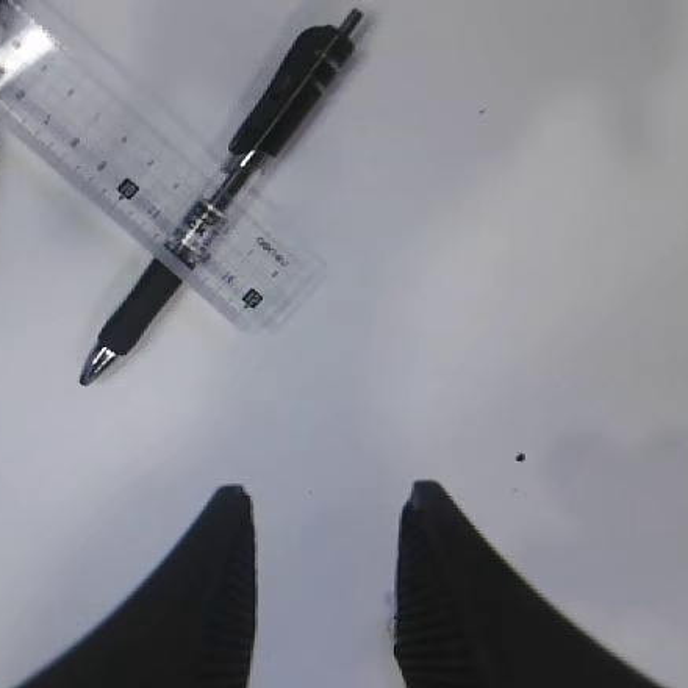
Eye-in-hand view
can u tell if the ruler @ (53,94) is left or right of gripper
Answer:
left
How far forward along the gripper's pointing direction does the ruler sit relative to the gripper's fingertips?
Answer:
15.1 cm
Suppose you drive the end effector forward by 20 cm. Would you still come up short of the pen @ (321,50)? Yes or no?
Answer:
no
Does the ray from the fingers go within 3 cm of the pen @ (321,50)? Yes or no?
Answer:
no
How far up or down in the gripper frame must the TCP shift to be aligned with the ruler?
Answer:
4.5 cm up
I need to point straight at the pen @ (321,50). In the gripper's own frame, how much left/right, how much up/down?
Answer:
0.3 cm right and 5.8 cm up
